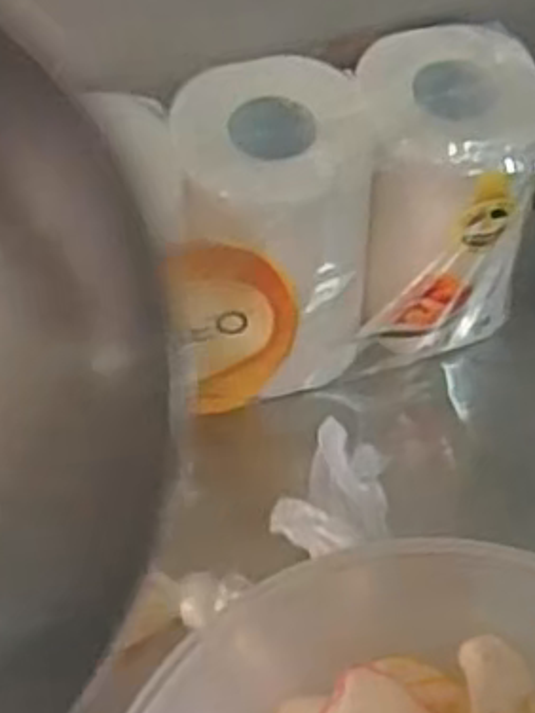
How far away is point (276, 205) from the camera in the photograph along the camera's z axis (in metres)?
0.599

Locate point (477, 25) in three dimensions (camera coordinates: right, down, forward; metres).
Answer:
(0.124, -0.196, 0.646)

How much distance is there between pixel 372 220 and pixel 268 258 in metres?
0.088

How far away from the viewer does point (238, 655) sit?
608 mm

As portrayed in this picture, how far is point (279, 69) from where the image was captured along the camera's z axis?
63.7 cm

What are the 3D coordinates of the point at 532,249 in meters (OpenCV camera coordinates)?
(0.213, -0.086, 0.872)

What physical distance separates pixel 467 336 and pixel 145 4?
0.314m

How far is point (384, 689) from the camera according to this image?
511 millimetres

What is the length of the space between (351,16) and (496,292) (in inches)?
8.33

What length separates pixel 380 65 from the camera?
2.094ft

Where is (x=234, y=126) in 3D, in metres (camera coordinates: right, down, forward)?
(-0.018, -0.128, 0.620)

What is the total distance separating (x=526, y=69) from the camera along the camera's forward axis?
0.623m

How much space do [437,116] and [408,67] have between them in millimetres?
48

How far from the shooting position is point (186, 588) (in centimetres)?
65.9

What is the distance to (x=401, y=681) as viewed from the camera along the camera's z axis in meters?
0.515

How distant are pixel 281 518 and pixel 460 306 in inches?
7.23

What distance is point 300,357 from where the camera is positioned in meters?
0.739

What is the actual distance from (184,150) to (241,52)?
0.236 feet
